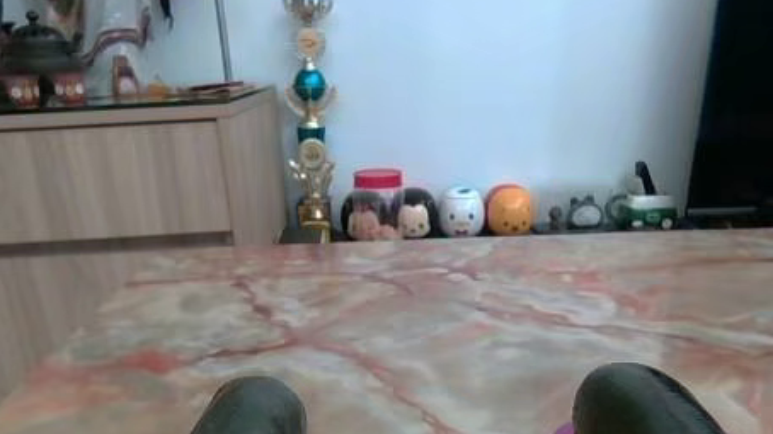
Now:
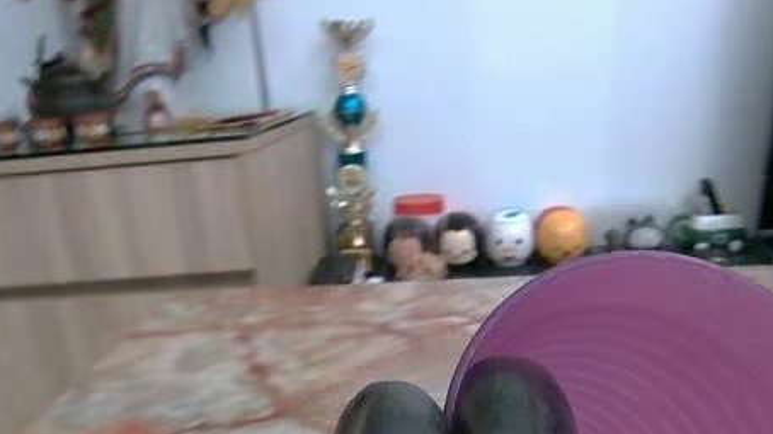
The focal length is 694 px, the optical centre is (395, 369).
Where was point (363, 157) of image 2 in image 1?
[321, 132]
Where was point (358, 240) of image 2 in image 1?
[318, 213]
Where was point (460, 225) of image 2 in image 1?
[415, 200]
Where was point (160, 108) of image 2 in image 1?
[128, 73]
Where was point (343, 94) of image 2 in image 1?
[303, 69]
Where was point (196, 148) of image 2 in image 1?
[177, 111]
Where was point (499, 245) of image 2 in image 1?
[452, 220]
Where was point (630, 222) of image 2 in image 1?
[573, 200]
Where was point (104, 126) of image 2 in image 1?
[80, 87]
